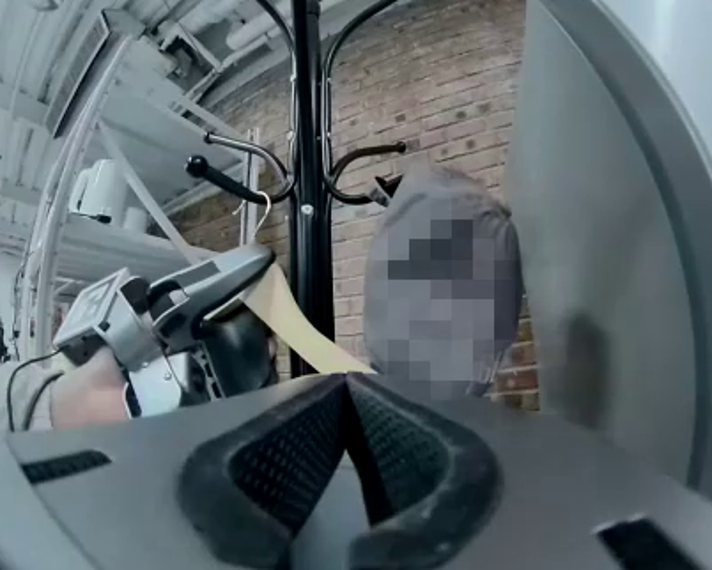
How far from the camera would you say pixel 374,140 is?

829 millimetres.

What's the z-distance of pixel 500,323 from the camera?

I'd say 180 millimetres.

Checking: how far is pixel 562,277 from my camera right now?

Looks like 326 millimetres.

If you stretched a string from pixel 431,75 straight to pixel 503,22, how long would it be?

Close to 386 millimetres.

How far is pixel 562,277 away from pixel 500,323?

Estimated: 239 millimetres.

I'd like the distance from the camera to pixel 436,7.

Approximately 750 millimetres.

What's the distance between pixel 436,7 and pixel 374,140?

Roughly 723 millimetres in a straight line.

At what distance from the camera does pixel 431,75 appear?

Depth: 752 millimetres.

